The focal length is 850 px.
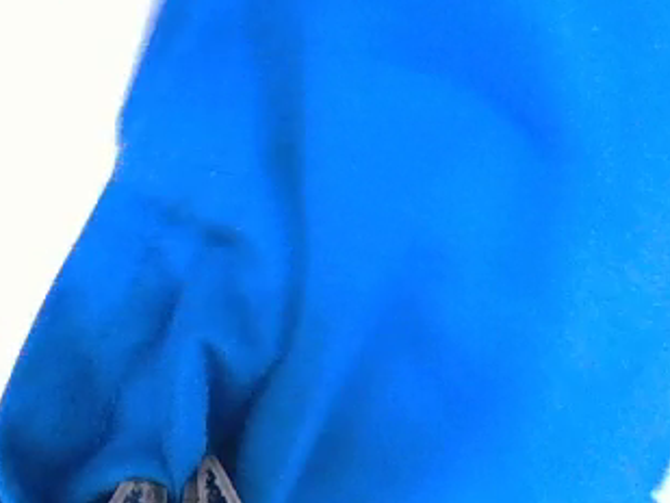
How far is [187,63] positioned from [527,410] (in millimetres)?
87

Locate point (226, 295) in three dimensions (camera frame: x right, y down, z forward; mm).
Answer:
(-18, 7, 139)

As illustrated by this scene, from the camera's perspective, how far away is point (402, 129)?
142 mm

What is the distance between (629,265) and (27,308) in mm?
105

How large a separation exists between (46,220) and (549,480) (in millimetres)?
106

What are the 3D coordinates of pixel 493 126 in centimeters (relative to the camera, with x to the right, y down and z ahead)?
(2.5, -2.0, 14.6)

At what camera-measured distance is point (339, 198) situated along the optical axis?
14.2 centimetres

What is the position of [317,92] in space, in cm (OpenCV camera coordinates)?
(-0.3, -2.4, 13.7)

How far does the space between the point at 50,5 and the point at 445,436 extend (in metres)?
0.10

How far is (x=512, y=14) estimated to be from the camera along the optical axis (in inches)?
5.50

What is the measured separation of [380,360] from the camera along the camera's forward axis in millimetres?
151

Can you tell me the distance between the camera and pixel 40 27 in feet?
0.42

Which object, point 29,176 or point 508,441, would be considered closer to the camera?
point 29,176

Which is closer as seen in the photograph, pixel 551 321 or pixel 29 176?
pixel 29 176

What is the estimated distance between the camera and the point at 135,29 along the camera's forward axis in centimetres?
13.3

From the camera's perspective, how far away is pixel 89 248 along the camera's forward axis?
134 mm

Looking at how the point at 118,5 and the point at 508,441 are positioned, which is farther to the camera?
the point at 508,441

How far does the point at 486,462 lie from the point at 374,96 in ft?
0.23

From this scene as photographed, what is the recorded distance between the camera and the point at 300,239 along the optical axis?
141 millimetres

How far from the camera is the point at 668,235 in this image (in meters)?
0.16

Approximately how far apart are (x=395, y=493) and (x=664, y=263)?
0.205 feet
